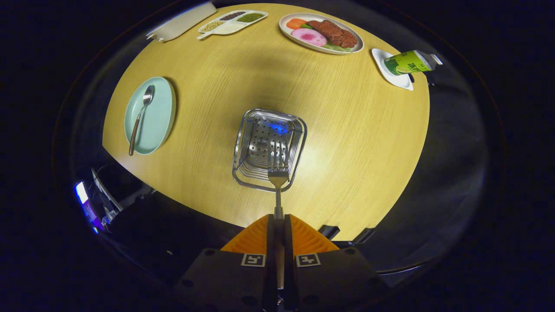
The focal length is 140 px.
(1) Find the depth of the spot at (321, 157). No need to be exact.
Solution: 255 millimeters
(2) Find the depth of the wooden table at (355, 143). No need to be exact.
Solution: 245 millimeters
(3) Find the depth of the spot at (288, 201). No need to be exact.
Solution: 281 millimeters
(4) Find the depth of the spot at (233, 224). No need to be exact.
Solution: 307 millimeters
